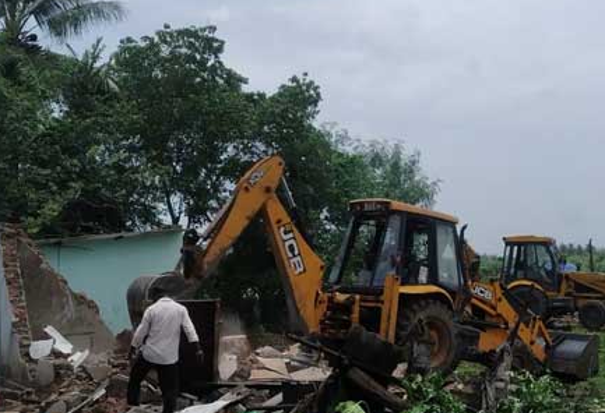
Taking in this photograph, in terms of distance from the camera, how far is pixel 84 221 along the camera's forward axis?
2375 centimetres

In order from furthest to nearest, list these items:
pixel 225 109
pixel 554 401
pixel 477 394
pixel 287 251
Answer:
pixel 225 109 → pixel 287 251 → pixel 477 394 → pixel 554 401

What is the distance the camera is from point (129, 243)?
807 inches

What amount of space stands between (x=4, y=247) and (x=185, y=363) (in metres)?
6.30

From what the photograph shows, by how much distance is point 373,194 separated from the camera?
25.5 metres

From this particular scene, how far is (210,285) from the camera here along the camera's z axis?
20781 mm

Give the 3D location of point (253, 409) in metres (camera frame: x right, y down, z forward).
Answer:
(-0.57, 2.41, 10.31)

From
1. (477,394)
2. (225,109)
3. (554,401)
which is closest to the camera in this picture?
(554,401)

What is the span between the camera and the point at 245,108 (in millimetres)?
22283

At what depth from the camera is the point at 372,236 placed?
12.5 meters

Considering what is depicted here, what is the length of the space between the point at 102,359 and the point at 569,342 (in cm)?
781

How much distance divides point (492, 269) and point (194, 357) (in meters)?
27.4

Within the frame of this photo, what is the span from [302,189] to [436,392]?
1419cm

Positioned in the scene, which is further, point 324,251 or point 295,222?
point 324,251

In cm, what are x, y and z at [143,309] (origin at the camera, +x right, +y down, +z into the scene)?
(-259, 167, 1419)

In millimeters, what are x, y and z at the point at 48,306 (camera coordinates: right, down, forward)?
(-4878, 1910, 16853)

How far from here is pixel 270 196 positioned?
12.9 m

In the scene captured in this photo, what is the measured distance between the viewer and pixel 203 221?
928 inches

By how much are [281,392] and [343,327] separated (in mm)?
1492

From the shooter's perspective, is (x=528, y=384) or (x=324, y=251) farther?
(x=324, y=251)

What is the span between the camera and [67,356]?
1487 centimetres

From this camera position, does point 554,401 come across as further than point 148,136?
No

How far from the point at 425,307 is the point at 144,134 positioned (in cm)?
1339
